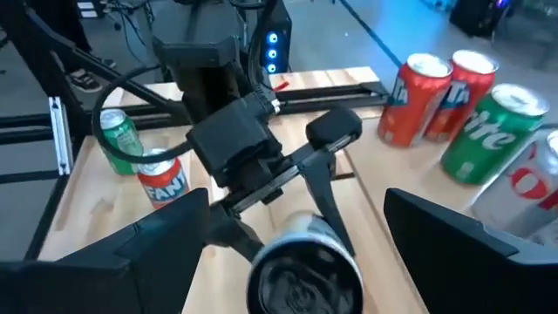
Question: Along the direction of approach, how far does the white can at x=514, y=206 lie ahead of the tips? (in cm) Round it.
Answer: Roughly 16 cm ahead of the tips.

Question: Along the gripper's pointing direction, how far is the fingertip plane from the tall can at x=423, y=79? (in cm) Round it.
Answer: About 26 cm, forward only.

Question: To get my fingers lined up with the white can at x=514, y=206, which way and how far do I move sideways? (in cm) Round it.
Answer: Around 24 cm to the right.

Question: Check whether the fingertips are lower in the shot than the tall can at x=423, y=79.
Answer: Yep.

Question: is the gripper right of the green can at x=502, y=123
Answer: Nope

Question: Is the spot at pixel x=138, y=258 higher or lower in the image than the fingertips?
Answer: The spot at pixel x=138, y=258 is lower in the image.

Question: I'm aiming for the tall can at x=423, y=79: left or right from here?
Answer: Going by the photo, right.

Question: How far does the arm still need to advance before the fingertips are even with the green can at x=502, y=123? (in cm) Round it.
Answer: 20 cm or so.

